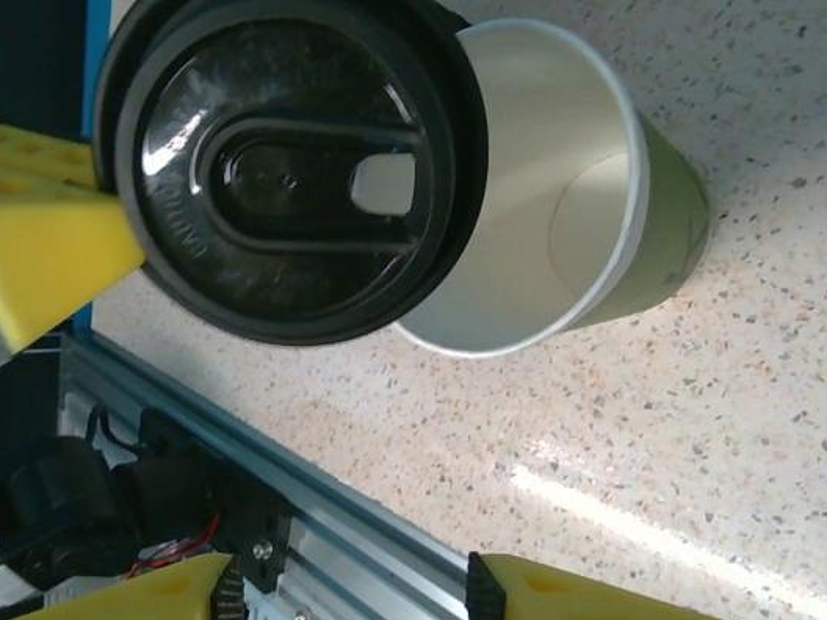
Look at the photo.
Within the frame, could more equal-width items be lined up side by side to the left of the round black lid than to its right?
No.
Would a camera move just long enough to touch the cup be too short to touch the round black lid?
No.
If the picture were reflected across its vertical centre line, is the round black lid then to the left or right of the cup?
Right.
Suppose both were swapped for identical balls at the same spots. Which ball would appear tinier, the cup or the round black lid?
The cup.
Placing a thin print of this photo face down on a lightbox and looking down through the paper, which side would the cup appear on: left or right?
Left.
